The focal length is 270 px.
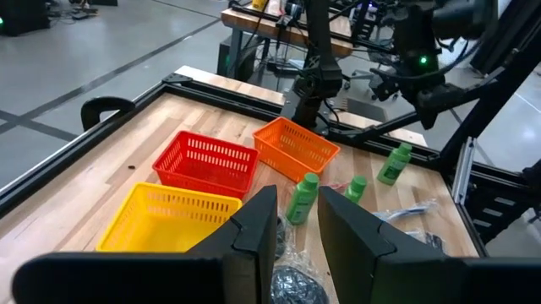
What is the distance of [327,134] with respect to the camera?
0.676 meters

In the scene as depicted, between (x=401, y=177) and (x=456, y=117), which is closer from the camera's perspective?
(x=401, y=177)

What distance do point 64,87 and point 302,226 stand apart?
7.981 feet

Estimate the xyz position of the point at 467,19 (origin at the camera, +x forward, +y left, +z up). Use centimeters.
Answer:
(36.6, -26.3, 18.3)

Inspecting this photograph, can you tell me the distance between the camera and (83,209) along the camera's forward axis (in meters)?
0.394

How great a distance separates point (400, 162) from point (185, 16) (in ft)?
15.012

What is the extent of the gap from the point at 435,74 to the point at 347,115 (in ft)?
1.232

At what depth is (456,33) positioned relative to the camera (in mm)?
385

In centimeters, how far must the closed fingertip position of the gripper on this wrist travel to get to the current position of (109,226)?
29.7

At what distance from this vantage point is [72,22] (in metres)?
3.121

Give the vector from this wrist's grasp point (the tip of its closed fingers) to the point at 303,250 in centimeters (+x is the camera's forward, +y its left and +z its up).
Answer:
(30.9, -3.7, -12.7)

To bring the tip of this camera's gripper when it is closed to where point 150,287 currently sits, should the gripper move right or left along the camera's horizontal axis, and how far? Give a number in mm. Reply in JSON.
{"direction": "left", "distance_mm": 26}

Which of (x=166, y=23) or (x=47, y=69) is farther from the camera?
(x=166, y=23)

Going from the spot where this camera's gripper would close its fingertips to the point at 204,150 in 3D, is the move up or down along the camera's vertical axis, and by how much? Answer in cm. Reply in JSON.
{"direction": "up", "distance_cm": 2.7}

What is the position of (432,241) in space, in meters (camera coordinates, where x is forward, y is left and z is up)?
(0.481, -0.283, -0.154)

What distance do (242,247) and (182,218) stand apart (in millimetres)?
376

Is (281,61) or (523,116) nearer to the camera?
(281,61)

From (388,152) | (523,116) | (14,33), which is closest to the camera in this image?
(388,152)

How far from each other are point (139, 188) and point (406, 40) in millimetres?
464

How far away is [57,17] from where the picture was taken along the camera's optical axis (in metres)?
3.122

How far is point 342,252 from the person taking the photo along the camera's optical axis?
0.256 ft

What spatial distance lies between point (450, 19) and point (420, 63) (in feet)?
0.238

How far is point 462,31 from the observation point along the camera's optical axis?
37.8 cm

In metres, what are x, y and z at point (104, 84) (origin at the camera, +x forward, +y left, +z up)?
(2.248, 1.389, 0.582)

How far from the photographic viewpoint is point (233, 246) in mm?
62

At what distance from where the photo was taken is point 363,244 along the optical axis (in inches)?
2.53

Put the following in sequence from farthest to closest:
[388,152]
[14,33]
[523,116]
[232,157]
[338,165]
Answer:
[523,116], [14,33], [388,152], [338,165], [232,157]
